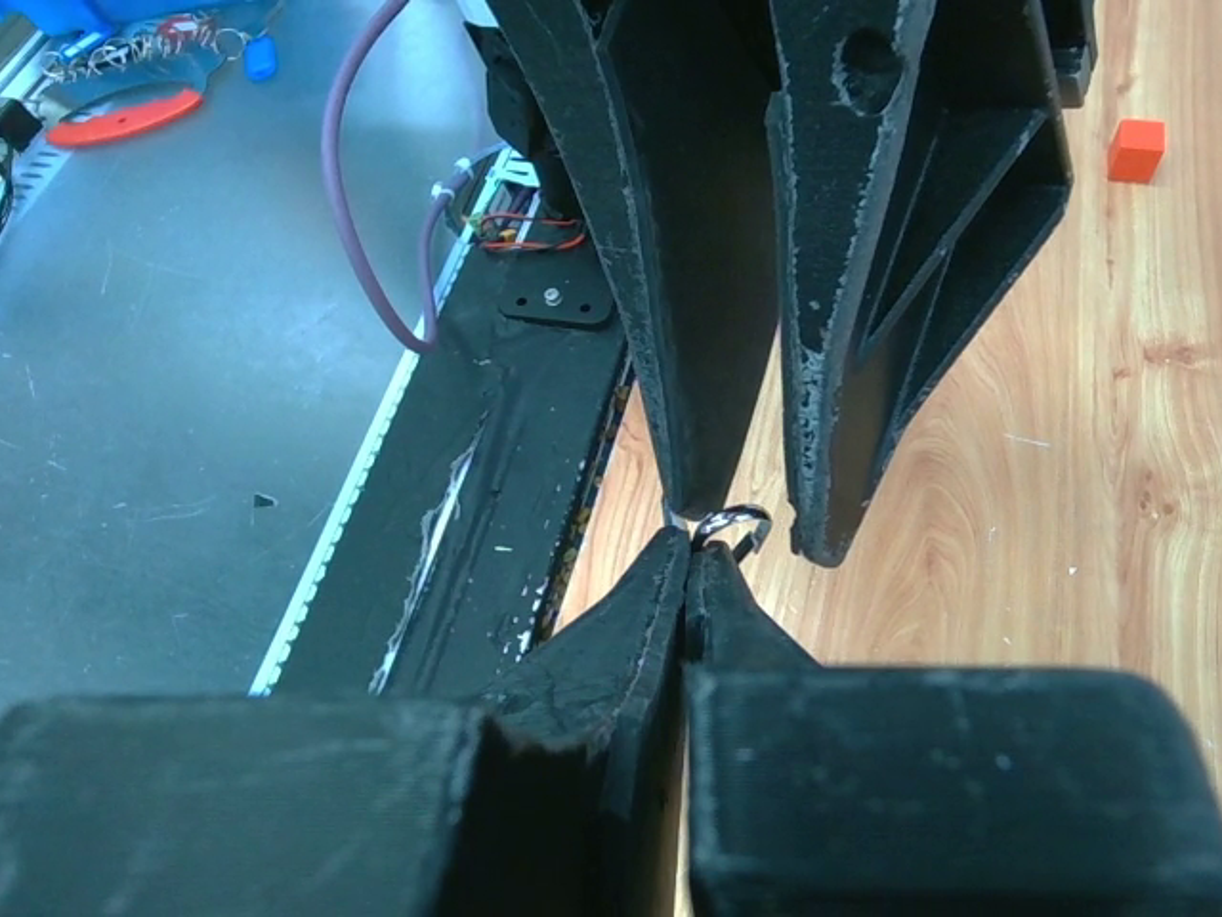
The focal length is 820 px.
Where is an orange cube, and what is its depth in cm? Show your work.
Location: (1140, 134)
Endpoints: (1134, 182), (1139, 121)
Size in pixels = sqrt((1139 - 1134)**2 + (182 - 121)**2) = 61 px
Real size ~ 3.4 cm
Distance from the camera = focal length * real size / size in pixels = 820 * 3.4 / 61 = 45.7 cm
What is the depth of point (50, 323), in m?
0.524
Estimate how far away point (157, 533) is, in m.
0.441
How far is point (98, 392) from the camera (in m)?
0.493
